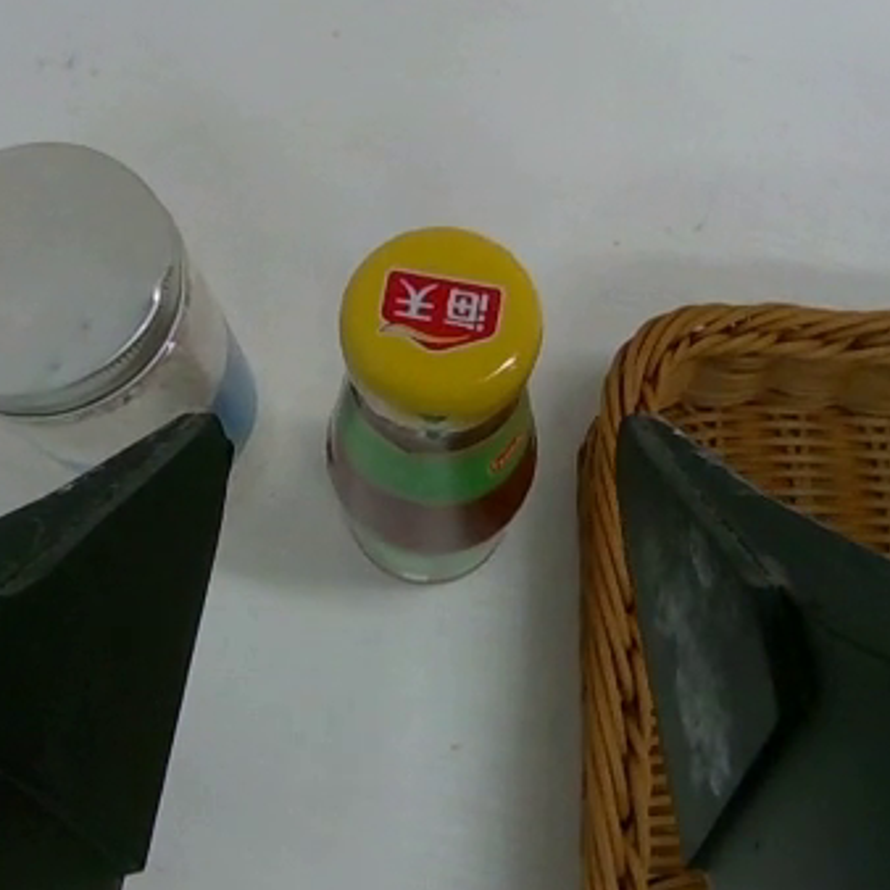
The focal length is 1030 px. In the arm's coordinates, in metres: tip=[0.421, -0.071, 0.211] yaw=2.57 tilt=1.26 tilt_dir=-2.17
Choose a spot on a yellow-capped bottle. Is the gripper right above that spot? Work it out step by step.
Yellow-capped bottle: at (438, 369)
Spot straight below the gripper: (400, 552)
Gap right in the picture ≈ 0.004 m
Gap up in the picture ≈ 0.014 m
Picture right, in the arm's axes = (cos(yaw), sin(yaw)) = (cos(2.57), sin(2.57)) = (-0.841, 0.541)
Picture up, in the arm's axes = (-sin(yaw), cos(yaw)) = (-0.541, -0.841)
Move = gap right × picture right + gap up × picture up = 0.004 × (-0.841, 0.541) + 0.014 × (-0.541, -0.841) = (-0.011, -0.010) m
Target = tip + move = (0.421, -0.071) + (-0.011, -0.010) = (0.410, -0.081) m
Distance to move = √((-0.011)² + (-0.010)²) = 0.015 m
Lined up (within 0.02 m)? 0.015 < 0.02, so yes
